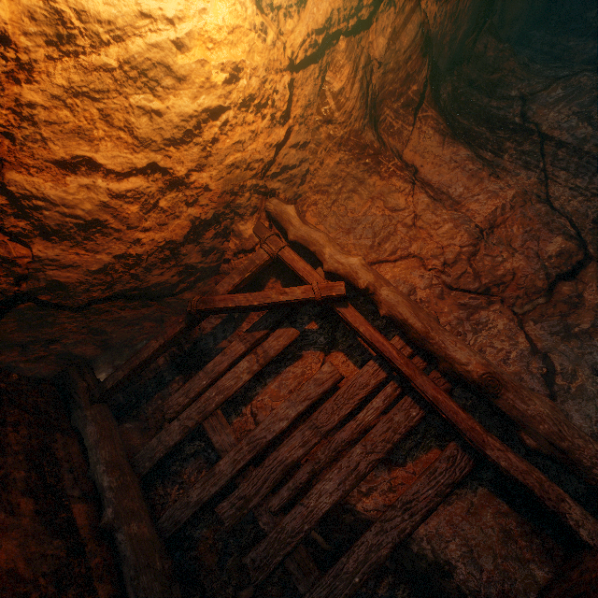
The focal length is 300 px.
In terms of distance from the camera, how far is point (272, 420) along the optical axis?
10.4ft

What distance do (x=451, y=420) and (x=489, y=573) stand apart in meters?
1.07

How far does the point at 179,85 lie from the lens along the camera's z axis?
2.61 metres

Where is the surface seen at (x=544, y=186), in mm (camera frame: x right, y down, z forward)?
(3474, -1595, 4234)

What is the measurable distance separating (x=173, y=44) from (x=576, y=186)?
5240 mm

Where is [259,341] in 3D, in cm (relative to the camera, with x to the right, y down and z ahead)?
(-48, 52, 363)

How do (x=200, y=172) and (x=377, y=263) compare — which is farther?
(x=377, y=263)

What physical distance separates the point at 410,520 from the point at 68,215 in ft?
13.2

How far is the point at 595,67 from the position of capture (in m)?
4.76

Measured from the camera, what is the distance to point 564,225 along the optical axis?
3873 mm

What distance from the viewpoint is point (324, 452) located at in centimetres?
294

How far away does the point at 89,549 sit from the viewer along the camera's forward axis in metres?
2.71

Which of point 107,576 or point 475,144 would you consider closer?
point 107,576

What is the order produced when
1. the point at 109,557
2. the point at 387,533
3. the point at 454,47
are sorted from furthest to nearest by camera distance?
the point at 454,47 > the point at 109,557 > the point at 387,533

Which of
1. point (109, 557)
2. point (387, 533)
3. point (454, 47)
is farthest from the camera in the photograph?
point (454, 47)

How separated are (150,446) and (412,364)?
9.79 feet

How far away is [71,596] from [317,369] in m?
2.81

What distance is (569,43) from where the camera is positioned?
5367 millimetres

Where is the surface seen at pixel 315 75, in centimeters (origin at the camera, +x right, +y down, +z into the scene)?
(19, -262, 350)

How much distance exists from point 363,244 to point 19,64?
12.2ft

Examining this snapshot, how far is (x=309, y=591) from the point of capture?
8.19 feet

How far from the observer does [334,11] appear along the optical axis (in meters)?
3.16
